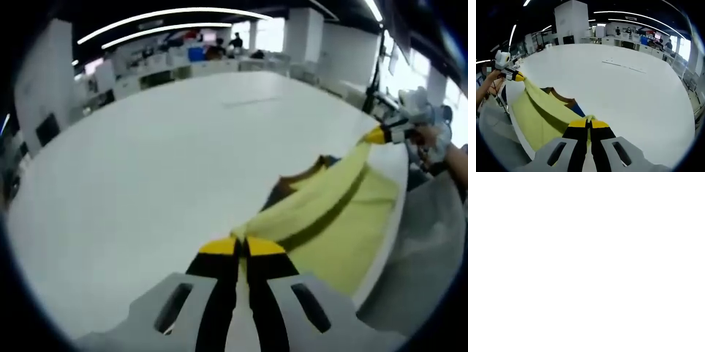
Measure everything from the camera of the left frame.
### What's the depth of the garment at <333, 213> in this frame (cm)? Roughly is fine.
20 cm

### What depth does the camera see the white table at <160, 183> at (cm)? Roughly is fine.
24 cm

### How far is the surface at <334, 219> from where the picture was taken (cm)? Roughly is fine.
20 cm

### Figure out whether the surface at <338, 114> or the surface at <251, 61> is nearer the camera.
The surface at <338, 114>

### In this image, which is closer: the surface at <309, 117> or the surface at <195, 74>?
The surface at <309, 117>

### From the camera, how far is the surface at <182, 72> (cm)? Roughly is fine.
210 cm

### Based on this photo, what's the distance between the garment at <333, 213> and the surface at <251, 61> (cm)? Roughly is fine.
286 cm

### depth of the surface at <121, 151>
Report lengths in cm. Roughly is fine.
30 cm

